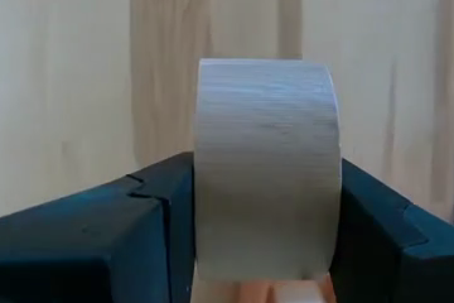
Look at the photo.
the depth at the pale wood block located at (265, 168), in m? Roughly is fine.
I'd estimate 0.08 metres.
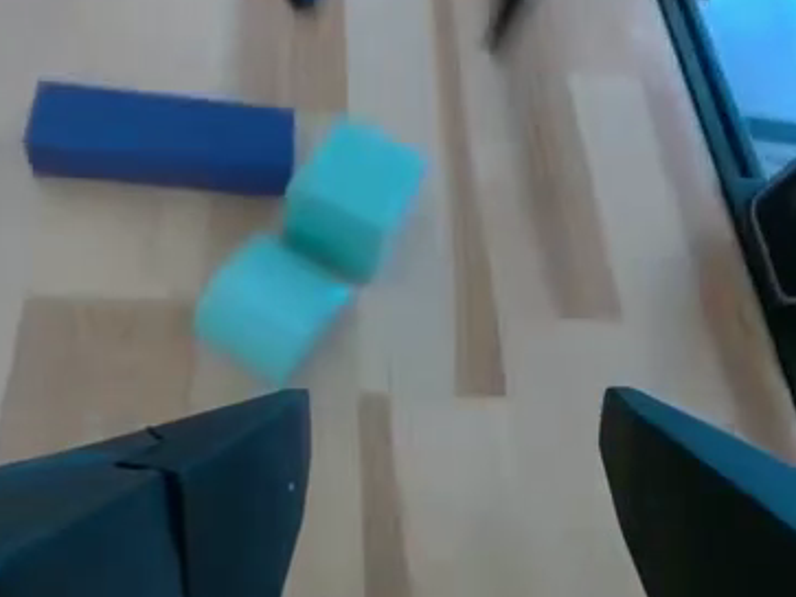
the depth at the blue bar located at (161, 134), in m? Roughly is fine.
I'd estimate 0.21 metres.
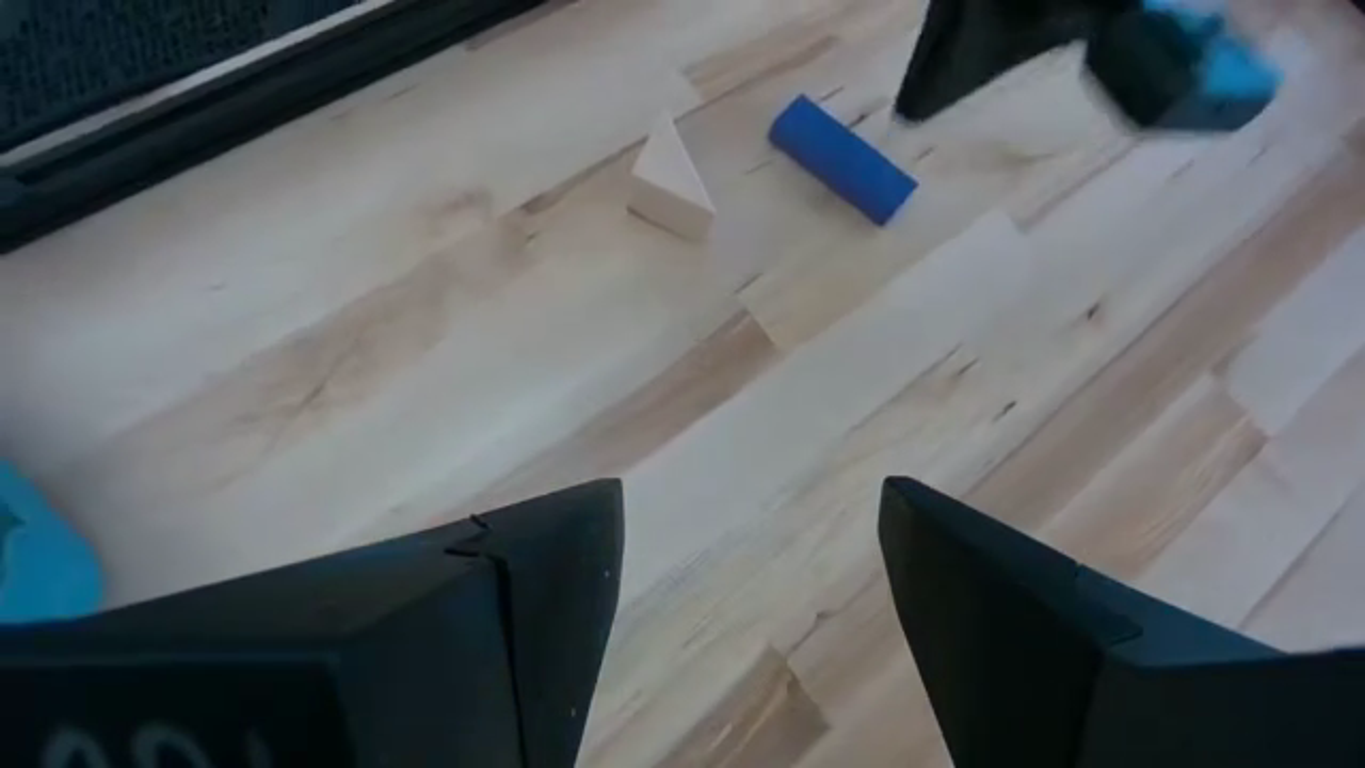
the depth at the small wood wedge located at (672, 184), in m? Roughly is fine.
I'd estimate 0.31 metres.
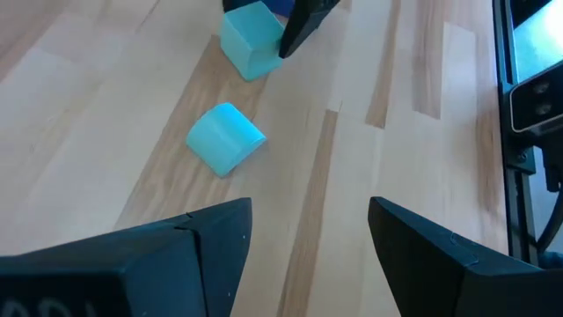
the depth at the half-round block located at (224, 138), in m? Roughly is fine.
I'd estimate 0.16 metres.
